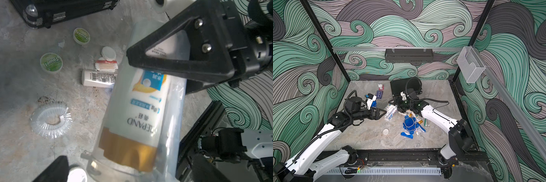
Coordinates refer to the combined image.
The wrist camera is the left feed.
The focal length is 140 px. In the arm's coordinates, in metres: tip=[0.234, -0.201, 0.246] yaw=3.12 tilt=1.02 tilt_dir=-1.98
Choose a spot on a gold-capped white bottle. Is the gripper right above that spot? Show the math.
Gold-capped white bottle: pixel (138, 109)
Going straight down, the gripper lands at: (122, 159)
Gap right in the picture ≈ 0.006 m
Gap up in the picture ≈ 0.033 m
Picture right, in the arm's axes = (cos(yaw), sin(yaw)) = (cos(3.12), sin(3.12)) = (-1.000, 0.022)
Picture up, in the arm's axes = (-sin(yaw), cos(yaw)) = (-0.022, -1.000)
Move = gap right * picture right + gap up * picture up = 0.006 * (-1.000, 0.022) + 0.033 * (-0.022, -1.000) = (-0.007, -0.033) m
Goal = tip + move = (0.234, -0.201) + (-0.007, -0.033) = (0.227, -0.234) m
Length of the move = sqrt((-0.007)^2 + (-0.033)^2) = 0.034 m
Lined up (within 0.02 m)? 0.034 >= 0.02, so no
